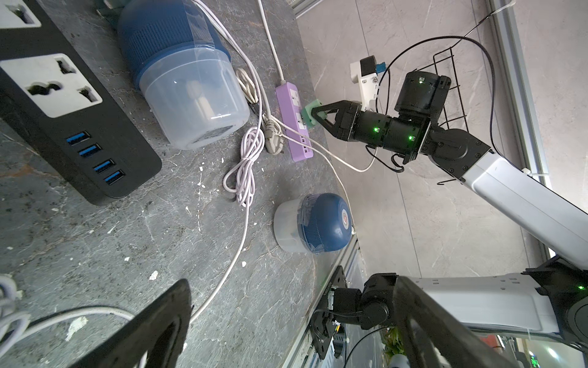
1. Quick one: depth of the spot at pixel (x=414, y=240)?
26.0 in, roughly.
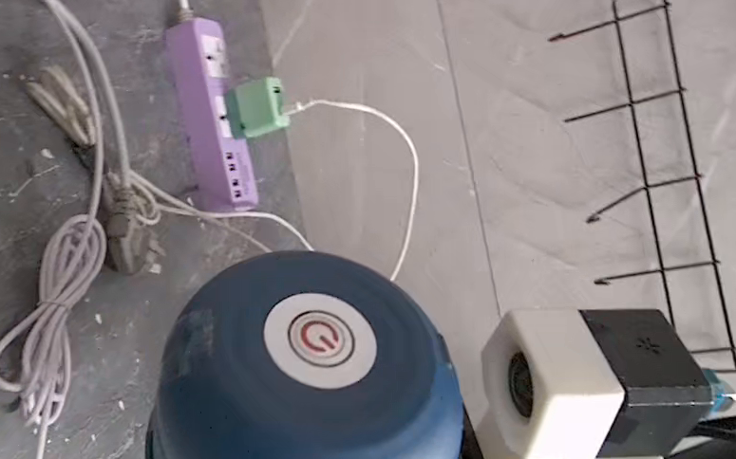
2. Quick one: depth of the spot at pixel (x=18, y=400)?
12.2 in, roughly.
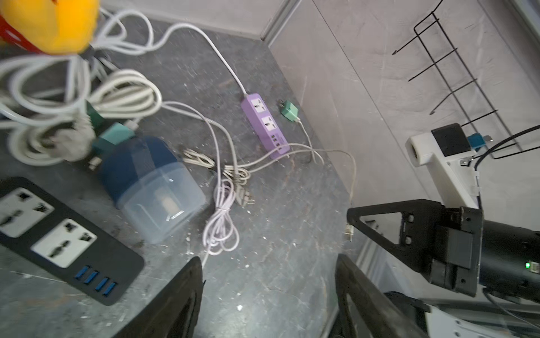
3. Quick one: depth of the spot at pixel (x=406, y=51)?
19.0 in, roughly.
